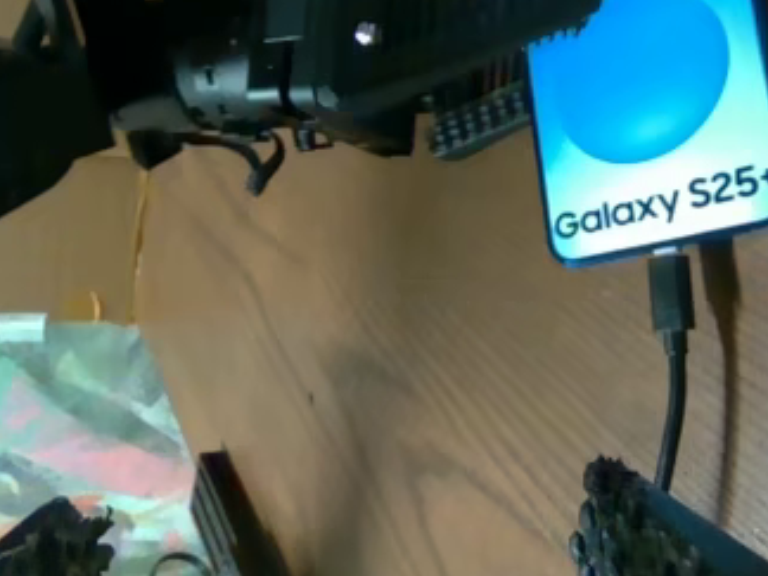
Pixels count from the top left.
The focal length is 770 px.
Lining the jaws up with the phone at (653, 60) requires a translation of 10.8 centimetres to the right and 3.1 centimetres up.
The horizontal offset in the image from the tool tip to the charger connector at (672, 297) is 11.1 centimetres to the right.
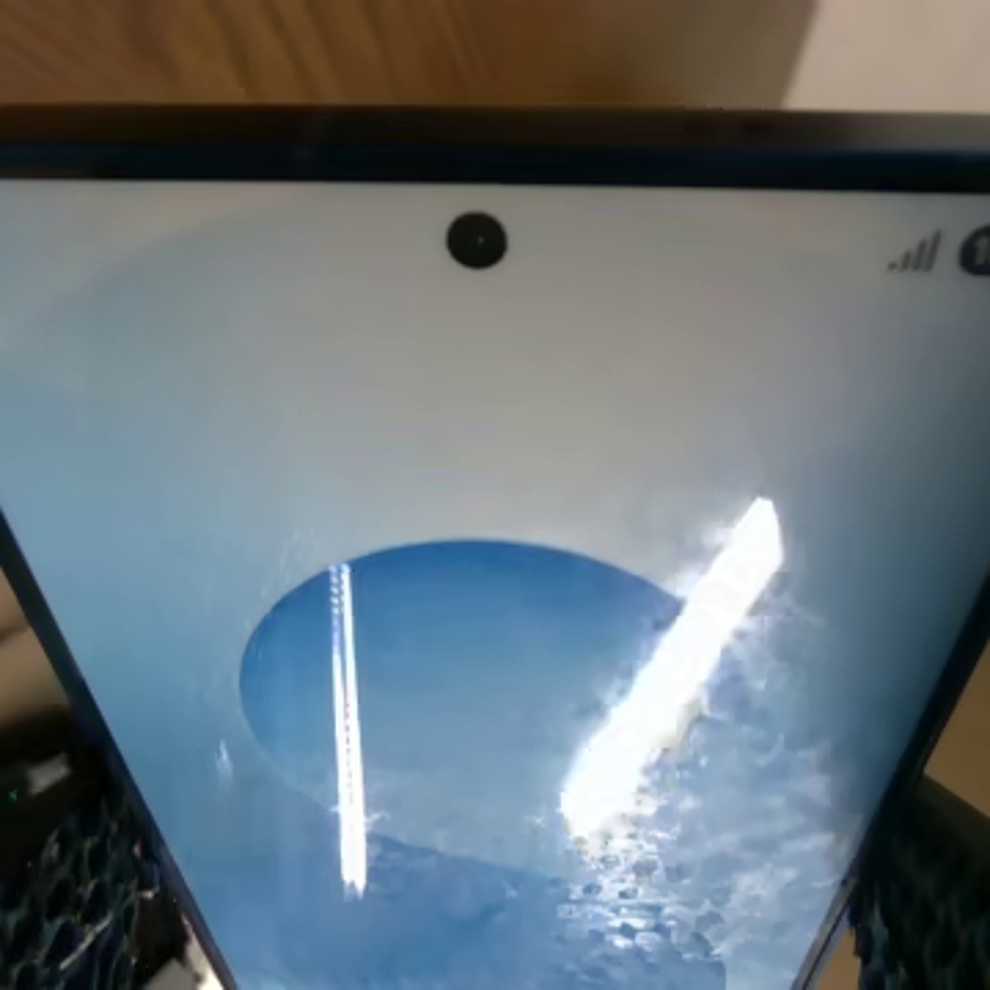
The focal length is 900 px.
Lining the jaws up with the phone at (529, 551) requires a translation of 0.3 centimetres to the right and 4.0 centimetres up.
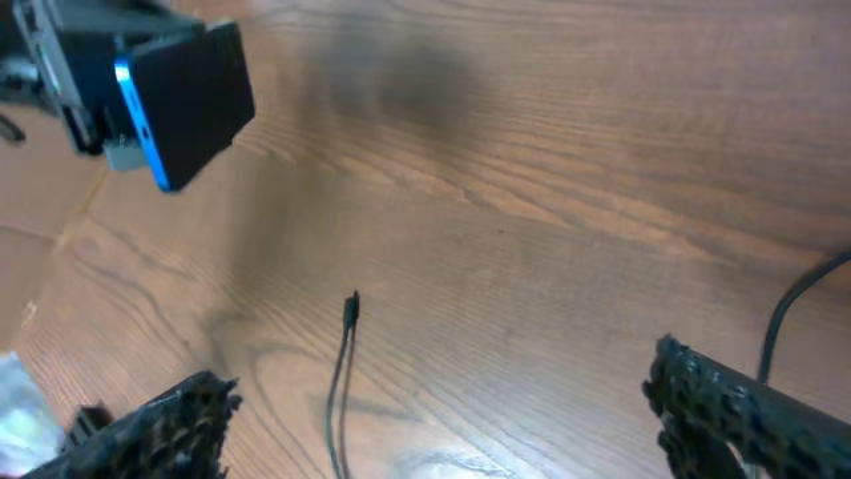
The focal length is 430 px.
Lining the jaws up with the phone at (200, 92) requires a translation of 14.2 centimetres to the left and 4.2 centimetres up.
